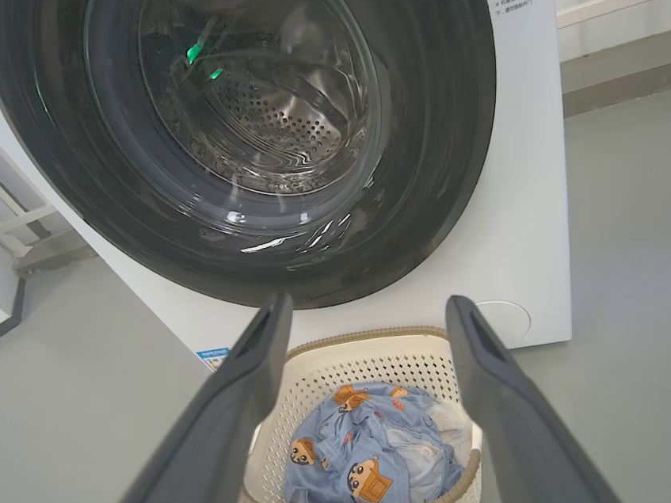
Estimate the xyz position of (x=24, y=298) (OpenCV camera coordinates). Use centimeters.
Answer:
(-117.9, 17.7, 151.9)

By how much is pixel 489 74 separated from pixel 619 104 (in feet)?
3.212

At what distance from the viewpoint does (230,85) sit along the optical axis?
431mm

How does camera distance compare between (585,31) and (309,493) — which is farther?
(585,31)

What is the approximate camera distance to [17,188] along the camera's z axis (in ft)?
4.964

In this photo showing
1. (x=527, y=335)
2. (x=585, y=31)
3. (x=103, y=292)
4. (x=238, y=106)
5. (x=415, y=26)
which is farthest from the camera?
(x=103, y=292)

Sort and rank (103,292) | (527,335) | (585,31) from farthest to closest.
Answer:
(103,292) > (585,31) > (527,335)

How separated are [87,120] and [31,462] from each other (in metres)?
0.758

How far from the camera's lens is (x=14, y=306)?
58.25 inches

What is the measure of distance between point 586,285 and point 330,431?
0.447 metres

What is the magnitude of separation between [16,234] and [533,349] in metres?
1.935

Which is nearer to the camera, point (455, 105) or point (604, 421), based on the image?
point (455, 105)

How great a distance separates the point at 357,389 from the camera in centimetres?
56.1

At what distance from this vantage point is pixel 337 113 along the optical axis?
1.368 ft

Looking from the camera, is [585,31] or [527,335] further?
[585,31]

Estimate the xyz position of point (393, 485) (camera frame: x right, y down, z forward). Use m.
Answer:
(0.063, 0.254, 0.426)

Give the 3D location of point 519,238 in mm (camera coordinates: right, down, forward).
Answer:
(204, -15, 424)

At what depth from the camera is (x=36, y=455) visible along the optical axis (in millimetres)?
802

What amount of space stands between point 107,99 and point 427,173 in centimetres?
32.9

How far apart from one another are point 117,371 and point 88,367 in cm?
12.0

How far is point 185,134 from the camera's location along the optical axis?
467 millimetres

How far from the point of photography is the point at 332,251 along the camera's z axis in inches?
16.93

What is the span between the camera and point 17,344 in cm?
123.5
